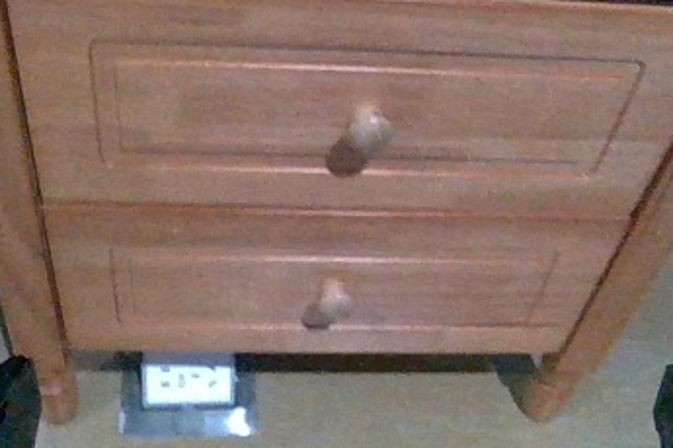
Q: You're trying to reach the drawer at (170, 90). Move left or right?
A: left
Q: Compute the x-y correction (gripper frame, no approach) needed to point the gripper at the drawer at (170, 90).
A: left by 6.3 centimeters, down by 7.1 centimeters
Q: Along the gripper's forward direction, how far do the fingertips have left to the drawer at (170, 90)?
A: 30.8 centimeters
